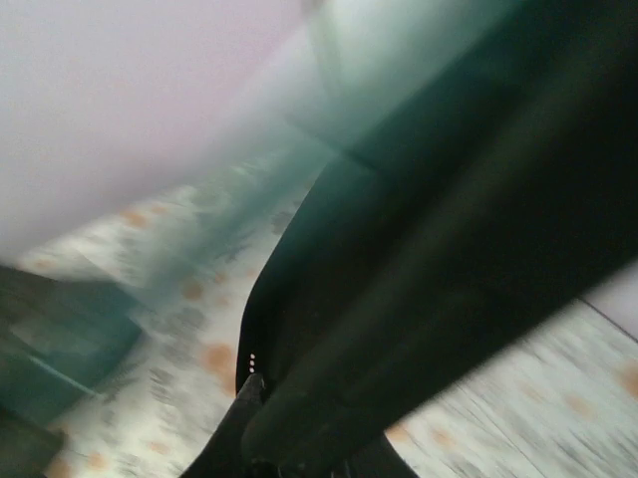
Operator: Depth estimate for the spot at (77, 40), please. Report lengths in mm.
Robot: It's 577 mm away.
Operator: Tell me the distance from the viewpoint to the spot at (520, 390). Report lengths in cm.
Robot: Around 43.0 cm.
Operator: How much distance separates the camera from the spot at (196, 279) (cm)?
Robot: Looks like 58.9 cm.
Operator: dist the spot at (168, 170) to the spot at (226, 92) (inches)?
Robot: Roughly 6.9 in.
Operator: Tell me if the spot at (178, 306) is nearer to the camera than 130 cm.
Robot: yes
